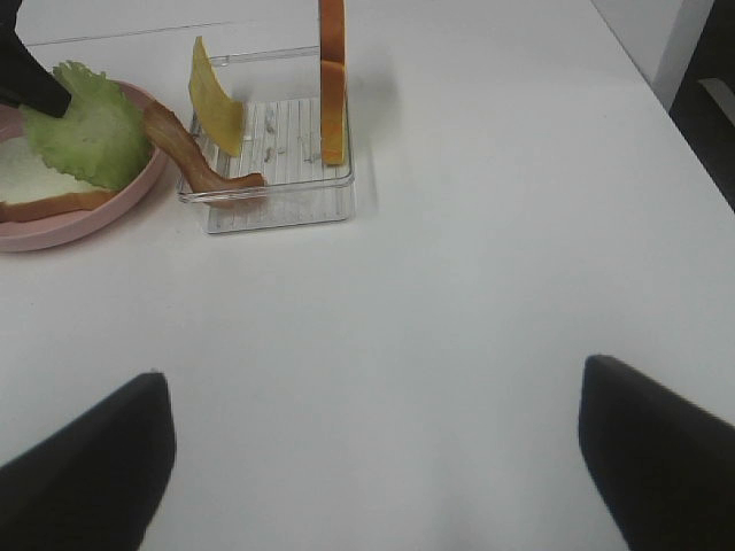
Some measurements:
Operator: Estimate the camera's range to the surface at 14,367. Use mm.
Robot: 399 mm
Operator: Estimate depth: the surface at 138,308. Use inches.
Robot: 16.7 in
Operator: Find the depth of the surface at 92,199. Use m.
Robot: 0.472 m
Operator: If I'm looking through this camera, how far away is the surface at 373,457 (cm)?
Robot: 33.9 cm
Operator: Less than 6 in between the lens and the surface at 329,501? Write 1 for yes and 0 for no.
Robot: 0
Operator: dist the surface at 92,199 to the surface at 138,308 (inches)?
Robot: 4.4 in
